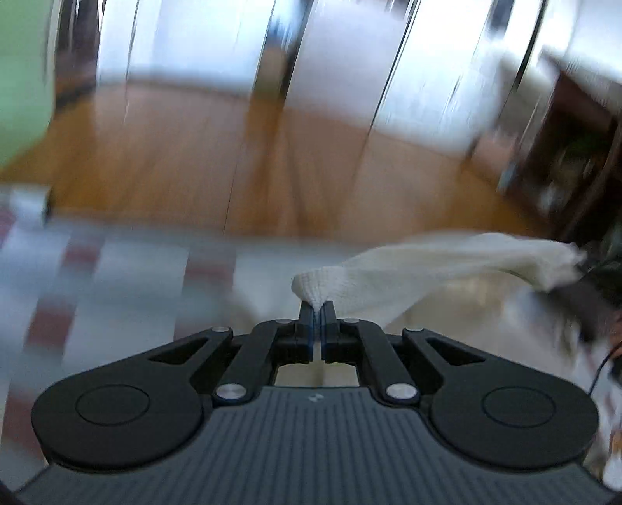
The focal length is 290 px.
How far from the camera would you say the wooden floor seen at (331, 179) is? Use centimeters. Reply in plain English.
From the viewpoint of this photo, the wooden floor seen at (331, 179) is 69.8 centimetres away.
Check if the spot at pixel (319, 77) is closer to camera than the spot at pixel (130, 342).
nope
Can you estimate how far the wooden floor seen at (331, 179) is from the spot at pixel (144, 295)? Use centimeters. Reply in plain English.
In the real scene, the spot at pixel (144, 295) and the wooden floor seen at (331, 179) are separated by 51.4 centimetres, point to point.
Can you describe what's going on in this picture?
A black two-fingered gripper is pinching a piece of off-white fabric above a surface with a pale and reddish-brown checked pattern. Behind it is a shiny brown wooden floor, with pale upright panels at the back and a blurry dark piece of furniture on the right. Most of the background is out of focus.
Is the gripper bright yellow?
No, it's black.
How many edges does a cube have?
A cube has twelve edges.
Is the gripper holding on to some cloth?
Yes, a whitish cloth.
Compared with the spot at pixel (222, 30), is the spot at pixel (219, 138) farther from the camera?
nope
